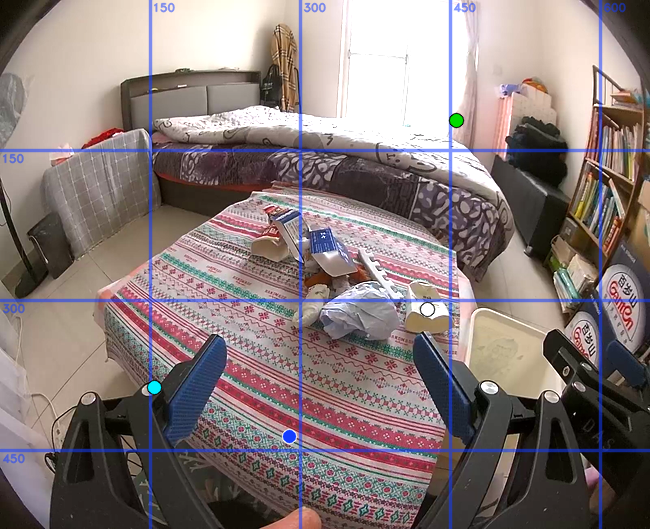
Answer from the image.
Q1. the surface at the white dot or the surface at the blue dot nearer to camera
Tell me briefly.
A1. Closer: the surface at the blue dot

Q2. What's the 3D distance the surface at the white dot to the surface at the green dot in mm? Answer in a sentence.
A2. I get 2419 mm.

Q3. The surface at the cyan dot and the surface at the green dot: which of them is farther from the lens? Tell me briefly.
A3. The surface at the green dot, I'd say.

